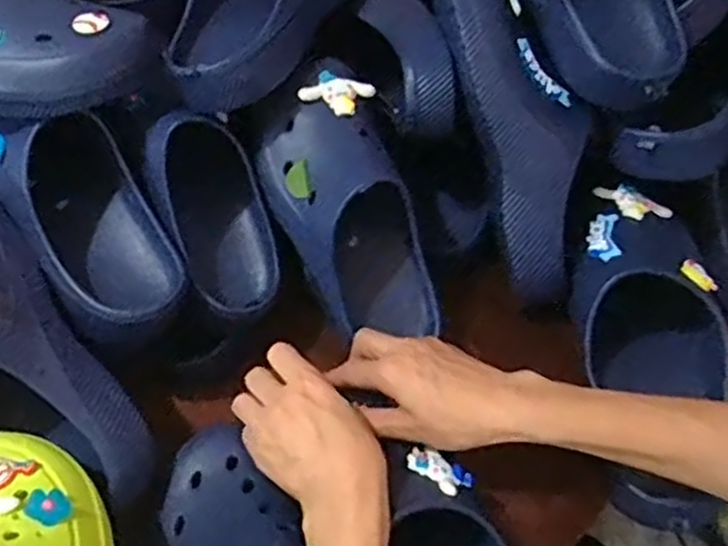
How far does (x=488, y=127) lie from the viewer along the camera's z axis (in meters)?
0.576

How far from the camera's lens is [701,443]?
1.504 feet

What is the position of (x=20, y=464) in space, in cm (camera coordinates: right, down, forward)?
(-21.0, 11.6, 45.4)

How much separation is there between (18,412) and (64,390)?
8.3 centimetres

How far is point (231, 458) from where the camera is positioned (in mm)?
532

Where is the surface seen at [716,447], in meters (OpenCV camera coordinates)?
(0.206, 0.101, 0.456)

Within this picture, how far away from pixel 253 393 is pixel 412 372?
0.367 ft

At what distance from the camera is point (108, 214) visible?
1.907ft

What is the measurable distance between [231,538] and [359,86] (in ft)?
1.166

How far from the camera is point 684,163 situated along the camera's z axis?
583 mm

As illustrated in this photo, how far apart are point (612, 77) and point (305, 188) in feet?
0.801

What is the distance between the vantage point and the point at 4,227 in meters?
0.526

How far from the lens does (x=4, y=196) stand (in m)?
0.548

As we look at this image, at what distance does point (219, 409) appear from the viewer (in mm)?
617

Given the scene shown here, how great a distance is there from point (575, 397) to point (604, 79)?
238 mm

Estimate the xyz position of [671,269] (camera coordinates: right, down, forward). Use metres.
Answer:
(0.230, -0.004, 0.570)

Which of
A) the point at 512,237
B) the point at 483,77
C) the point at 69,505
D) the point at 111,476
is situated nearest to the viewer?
the point at 69,505

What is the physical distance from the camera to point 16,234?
0.536 meters

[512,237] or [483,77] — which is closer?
[483,77]

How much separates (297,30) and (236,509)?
0.369 m

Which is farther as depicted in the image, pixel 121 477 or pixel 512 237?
pixel 512 237

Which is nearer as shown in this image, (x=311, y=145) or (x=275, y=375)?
(x=275, y=375)

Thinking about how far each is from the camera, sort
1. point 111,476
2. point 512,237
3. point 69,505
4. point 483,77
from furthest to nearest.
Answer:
point 512,237 → point 483,77 → point 111,476 → point 69,505
